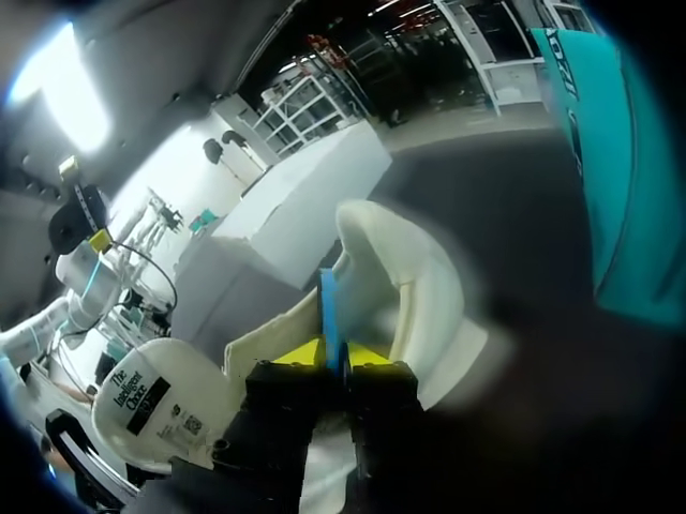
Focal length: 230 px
What's the depth of the thin blue insole at (330, 305) in this frame in cm? No need to be exact. Just the number.
=> 11
Find the distance between the spot at pixel (253, 221) and the camera. (in cm) No need to be exact. Just the number.
=> 30
Depth reading at the spot at pixel (199, 342) in cm? No need to be exact. Just the number.
=> 42
